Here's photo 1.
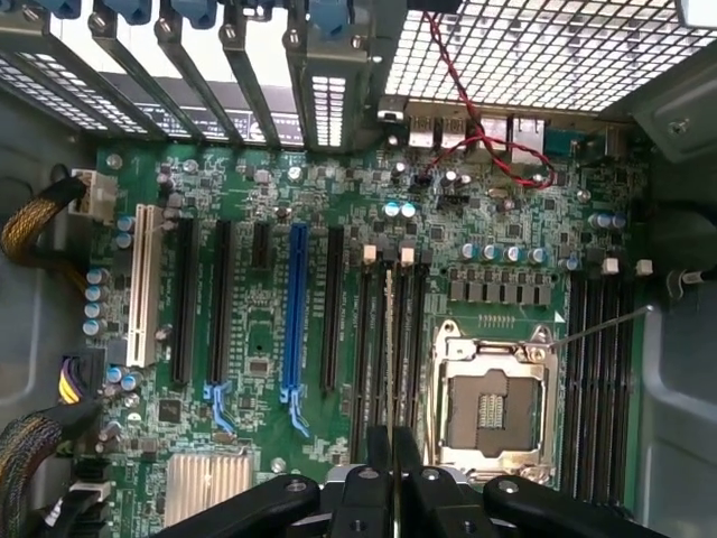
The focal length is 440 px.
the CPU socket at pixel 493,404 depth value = 25.5 cm
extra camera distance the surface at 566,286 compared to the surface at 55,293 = 3.7 cm
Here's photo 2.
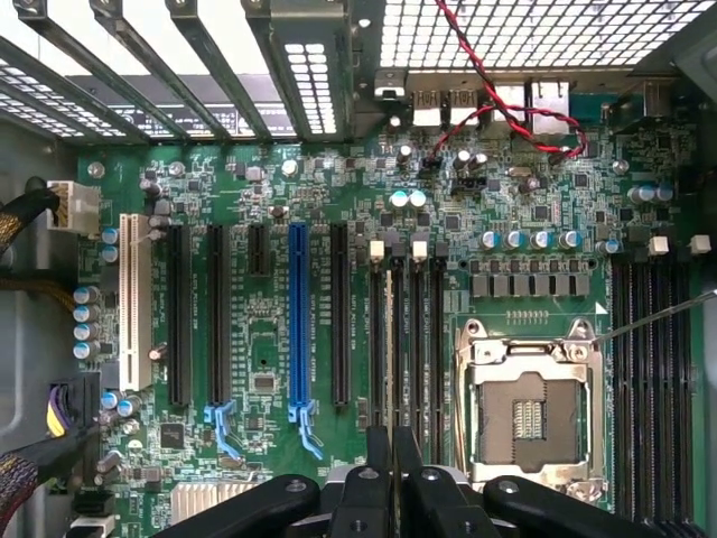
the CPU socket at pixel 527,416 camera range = 22.4 cm
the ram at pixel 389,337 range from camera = 22.3 cm
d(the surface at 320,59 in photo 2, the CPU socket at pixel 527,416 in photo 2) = 19.2 cm
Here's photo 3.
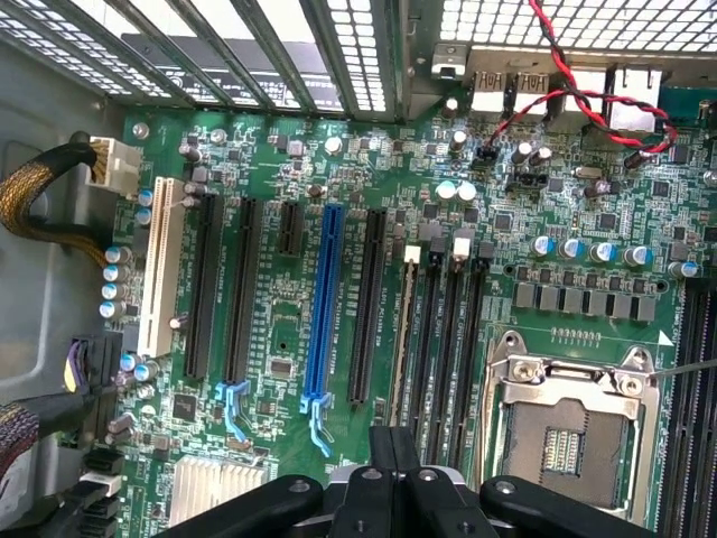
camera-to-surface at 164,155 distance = 22.3 cm
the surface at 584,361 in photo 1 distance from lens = 25.9 cm
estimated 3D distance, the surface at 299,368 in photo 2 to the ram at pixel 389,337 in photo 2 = 4.7 cm
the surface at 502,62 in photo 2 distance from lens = 18.6 cm
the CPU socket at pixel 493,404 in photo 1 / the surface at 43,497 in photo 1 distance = 24.9 cm
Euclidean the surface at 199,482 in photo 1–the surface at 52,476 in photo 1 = 7.6 cm
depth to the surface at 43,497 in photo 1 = 22.9 cm
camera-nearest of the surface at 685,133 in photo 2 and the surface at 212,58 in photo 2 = the surface at 212,58 in photo 2
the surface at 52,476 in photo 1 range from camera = 23.1 cm
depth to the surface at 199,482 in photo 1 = 24.1 cm
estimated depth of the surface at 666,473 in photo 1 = 24.4 cm
